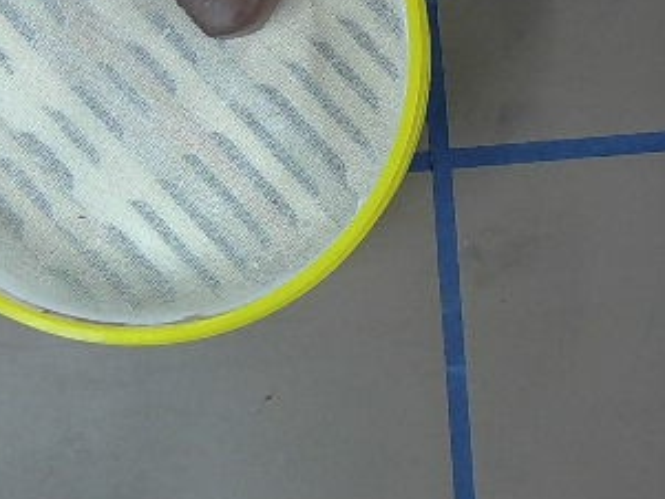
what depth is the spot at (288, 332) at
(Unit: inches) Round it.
I'd estimate 20in.
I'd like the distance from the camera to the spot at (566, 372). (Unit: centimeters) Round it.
It's 50cm away.
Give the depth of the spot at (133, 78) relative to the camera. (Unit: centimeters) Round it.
Looks like 42cm.
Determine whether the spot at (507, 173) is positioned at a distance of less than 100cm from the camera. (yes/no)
yes
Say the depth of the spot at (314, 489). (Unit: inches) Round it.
Approximately 20in.
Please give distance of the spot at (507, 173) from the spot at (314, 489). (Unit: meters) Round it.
I get 0.18m.
